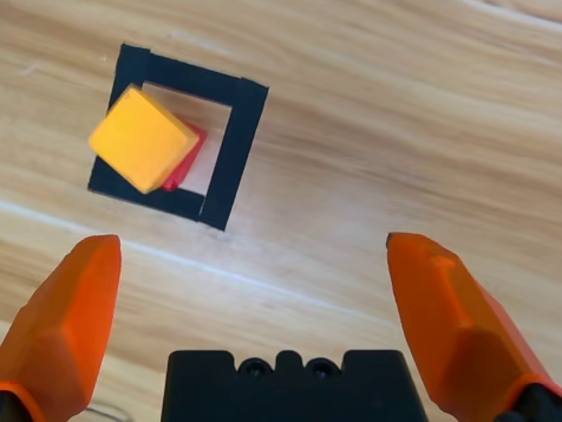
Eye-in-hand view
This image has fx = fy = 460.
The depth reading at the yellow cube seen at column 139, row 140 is 0.239 meters.
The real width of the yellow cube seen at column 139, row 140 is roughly 0.043 meters.
